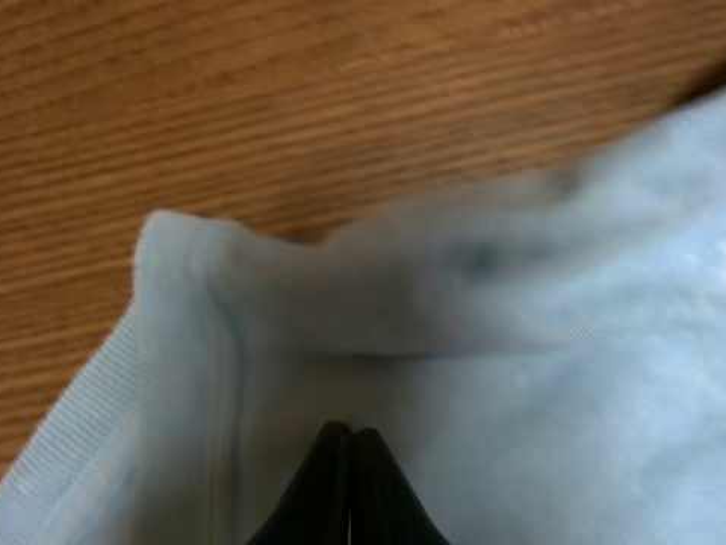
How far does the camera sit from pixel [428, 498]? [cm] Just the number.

10.3

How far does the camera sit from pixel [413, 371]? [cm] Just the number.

10.6

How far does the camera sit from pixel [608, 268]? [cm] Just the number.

10.2

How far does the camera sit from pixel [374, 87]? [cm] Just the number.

11.5

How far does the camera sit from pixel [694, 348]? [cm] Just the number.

10.0

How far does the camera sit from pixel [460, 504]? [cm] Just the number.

10.2

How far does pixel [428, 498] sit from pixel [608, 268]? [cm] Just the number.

6.1

